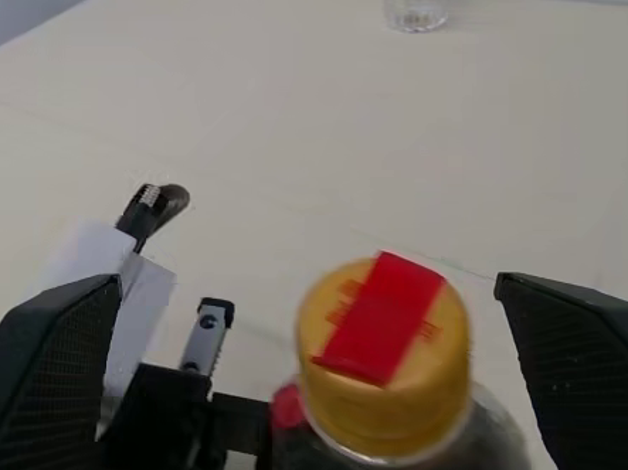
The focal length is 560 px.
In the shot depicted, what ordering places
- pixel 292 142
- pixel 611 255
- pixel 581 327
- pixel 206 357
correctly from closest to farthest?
pixel 581 327 < pixel 206 357 < pixel 611 255 < pixel 292 142

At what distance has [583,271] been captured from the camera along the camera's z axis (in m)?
0.332

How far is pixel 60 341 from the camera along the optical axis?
73mm

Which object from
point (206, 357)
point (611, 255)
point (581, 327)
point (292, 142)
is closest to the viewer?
point (581, 327)

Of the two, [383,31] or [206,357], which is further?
[383,31]

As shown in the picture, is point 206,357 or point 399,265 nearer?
point 399,265

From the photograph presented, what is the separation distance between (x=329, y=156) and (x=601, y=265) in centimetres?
19.6

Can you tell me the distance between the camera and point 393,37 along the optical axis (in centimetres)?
56.3

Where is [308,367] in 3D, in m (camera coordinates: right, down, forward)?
(-0.001, 0.022, 0.094)

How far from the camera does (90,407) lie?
84 mm

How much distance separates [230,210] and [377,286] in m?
0.303

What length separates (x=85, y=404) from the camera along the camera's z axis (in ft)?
0.267

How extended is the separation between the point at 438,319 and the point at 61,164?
43.2 centimetres

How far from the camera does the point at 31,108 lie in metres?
0.528

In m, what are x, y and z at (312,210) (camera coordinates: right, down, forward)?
(0.000, -0.017, 0.389)

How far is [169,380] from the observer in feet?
0.593

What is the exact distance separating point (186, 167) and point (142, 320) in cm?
28.7

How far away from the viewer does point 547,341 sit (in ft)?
0.302

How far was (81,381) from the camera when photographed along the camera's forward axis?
80 millimetres

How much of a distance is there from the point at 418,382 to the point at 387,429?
0.035 ft

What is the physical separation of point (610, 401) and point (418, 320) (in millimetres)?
29

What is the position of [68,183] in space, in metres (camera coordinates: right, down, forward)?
(-0.197, -0.042, 0.434)

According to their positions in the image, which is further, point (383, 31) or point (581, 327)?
point (383, 31)
